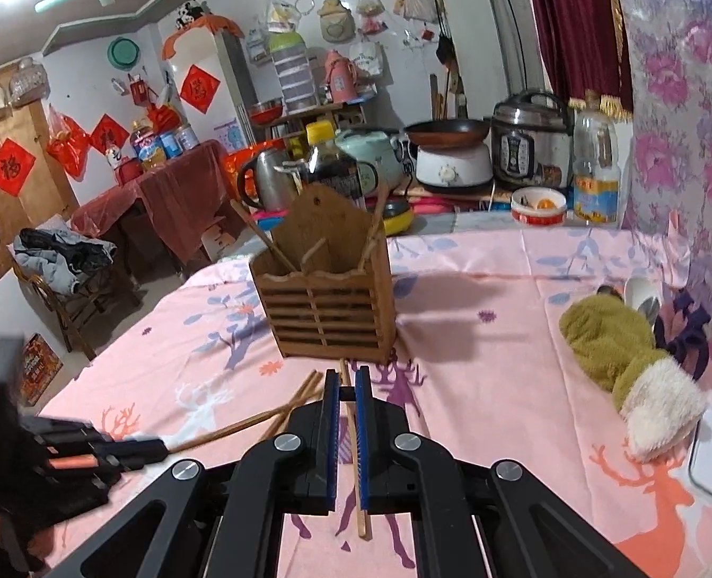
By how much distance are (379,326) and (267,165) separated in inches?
35.35

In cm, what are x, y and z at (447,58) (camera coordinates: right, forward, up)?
(62.8, 174.3, 156.0)

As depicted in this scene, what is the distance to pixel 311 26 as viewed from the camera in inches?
71.27

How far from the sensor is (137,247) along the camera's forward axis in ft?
6.848

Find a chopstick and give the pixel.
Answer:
(356, 465)

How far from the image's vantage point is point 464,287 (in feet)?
1.492

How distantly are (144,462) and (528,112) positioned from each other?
1.003 metres

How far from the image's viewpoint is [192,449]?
288mm

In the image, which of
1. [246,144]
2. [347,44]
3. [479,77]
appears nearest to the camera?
[479,77]

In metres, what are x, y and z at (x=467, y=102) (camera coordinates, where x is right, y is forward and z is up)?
(0.746, 1.830, 1.243)

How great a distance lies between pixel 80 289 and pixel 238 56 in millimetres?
2046

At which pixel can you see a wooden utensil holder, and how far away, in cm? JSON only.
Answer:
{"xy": [330, 301], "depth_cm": 34.3}

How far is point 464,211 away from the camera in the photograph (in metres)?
0.820

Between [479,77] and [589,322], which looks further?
[479,77]

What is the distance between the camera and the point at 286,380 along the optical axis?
0.367 metres

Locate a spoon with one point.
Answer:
(640, 290)

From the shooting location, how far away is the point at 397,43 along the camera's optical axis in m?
1.802

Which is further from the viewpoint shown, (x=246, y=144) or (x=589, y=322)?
(x=246, y=144)

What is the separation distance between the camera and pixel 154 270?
2.230m

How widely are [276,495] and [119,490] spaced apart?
27.6cm
